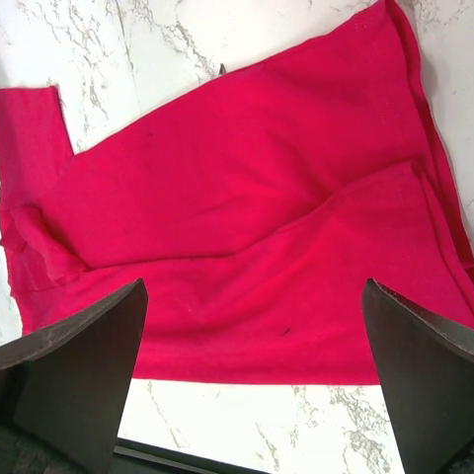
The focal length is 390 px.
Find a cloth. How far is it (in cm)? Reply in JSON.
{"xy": [291, 182], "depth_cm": 30.8}
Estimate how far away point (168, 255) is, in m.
0.405
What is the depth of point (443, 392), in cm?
8.5
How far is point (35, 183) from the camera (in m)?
0.533
